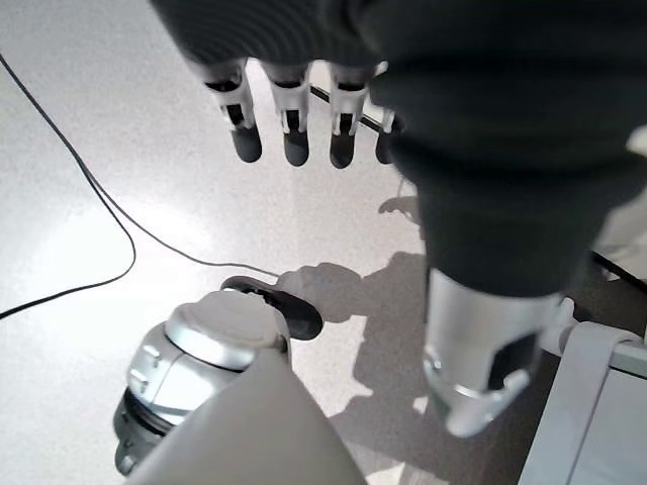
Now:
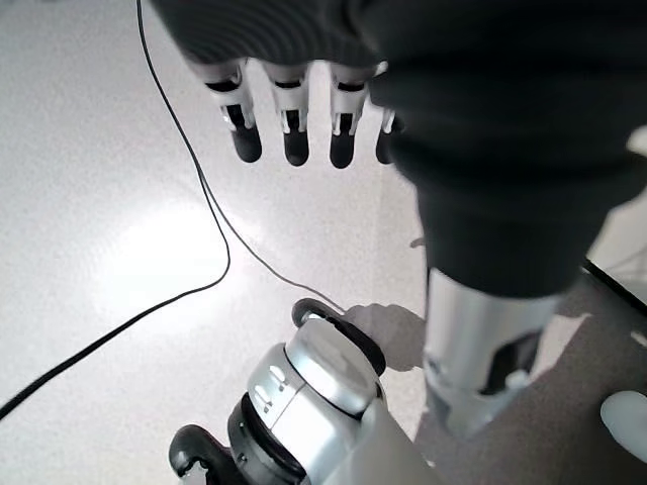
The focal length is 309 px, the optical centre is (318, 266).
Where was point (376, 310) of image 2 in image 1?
[306, 272]
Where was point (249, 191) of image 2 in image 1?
[141, 174]
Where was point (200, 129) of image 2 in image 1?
[67, 113]
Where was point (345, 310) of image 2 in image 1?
[276, 280]
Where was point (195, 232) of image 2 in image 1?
[89, 231]
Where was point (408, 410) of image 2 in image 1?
[351, 359]
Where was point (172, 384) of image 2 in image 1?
[104, 395]
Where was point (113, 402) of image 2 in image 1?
[42, 430]
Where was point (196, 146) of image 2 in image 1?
[66, 132]
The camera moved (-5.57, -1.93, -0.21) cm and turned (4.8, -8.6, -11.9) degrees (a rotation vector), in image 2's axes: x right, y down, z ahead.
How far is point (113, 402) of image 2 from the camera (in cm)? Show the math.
Same point in image 1: (42, 430)
Lens distortion: small
Corrected for the turn = (42, 430) rotated by (-4.8, 8.6, 11.9) degrees = (81, 390)
Disparity in x = 81 − 113 = -32 px
Pixels from centre = 81 − 318 = -237 px
Depth = (focal length × move right − pixels from centre × move ahead) ÷ disparity = (309 × (-5.57) − (-237) × (-0.21)) ÷ (-32) = (-1721.13 − 49.77) ÷ (-32) = -1770.9 ÷ (-32) = 55.3 cm
